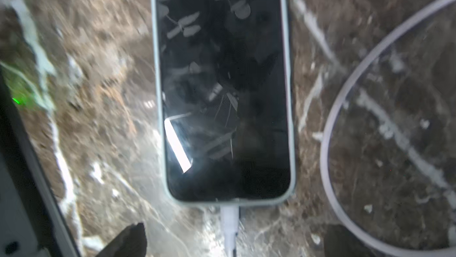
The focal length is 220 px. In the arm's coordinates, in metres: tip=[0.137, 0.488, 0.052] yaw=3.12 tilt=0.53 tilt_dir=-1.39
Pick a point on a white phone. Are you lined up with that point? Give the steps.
White phone: pixel (220, 33)
Where the gripper would land: (238, 207)
Gap right in the picture ≈ -0.010 m
Gap up in the picture ≈ 0.091 m
Picture right, in the arm's axes = (cos(yaw), sin(yaw)) = (cos(3.12), sin(3.12)) = (-1.000, 0.022)
Picture up, in the arm's axes = (-sin(yaw), cos(yaw)) = (-0.022, -1.000)
Move = gap right × picture right + gap up × picture up = -0.010 × (-1.000, 0.022) + 0.091 × (-0.022, -1.000) = (0.008, -0.091) m
New position = tip + move = (0.137, 0.488) + (0.008, -0.091) = (0.145, 0.397) m
Distance to move = √(0.008² + (-0.091)²) = 0.091 m
Lined up (within 0.02 m)? 0.091 ≥ 0.02, so no
